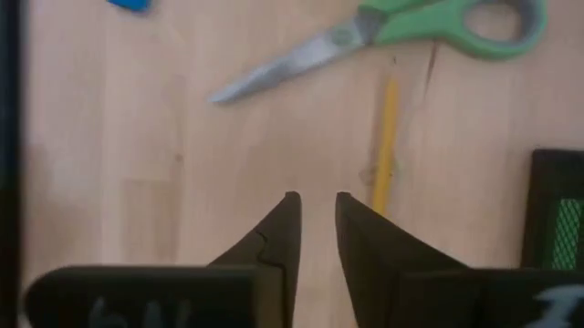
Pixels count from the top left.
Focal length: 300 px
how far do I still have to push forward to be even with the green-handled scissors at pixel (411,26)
around 7.5 centimeters

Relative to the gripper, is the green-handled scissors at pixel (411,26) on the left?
no

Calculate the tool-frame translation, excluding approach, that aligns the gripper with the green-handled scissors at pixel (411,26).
right by 5.3 centimeters / up by 6.9 centimeters

